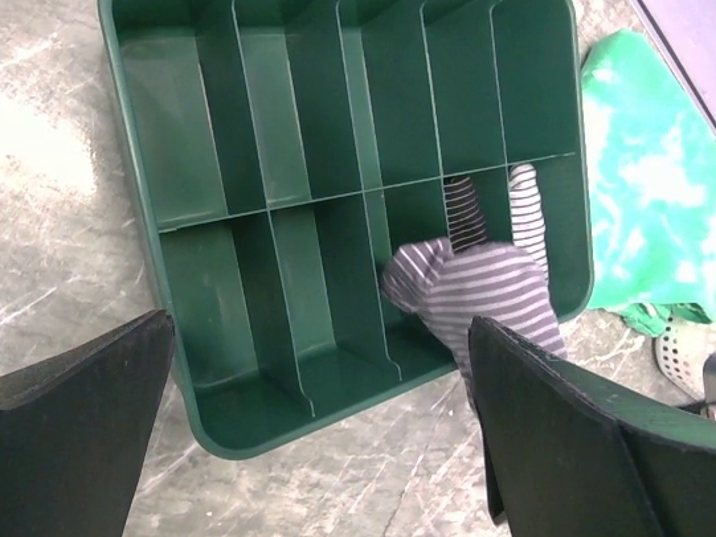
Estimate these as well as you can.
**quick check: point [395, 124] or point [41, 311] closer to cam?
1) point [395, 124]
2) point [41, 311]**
2

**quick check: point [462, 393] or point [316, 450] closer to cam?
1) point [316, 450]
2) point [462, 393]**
1

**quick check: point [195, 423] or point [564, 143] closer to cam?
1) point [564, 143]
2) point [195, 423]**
2

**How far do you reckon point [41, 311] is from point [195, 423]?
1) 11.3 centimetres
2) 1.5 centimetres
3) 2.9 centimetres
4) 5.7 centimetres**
1

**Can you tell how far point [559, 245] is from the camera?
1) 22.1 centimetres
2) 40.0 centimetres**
2

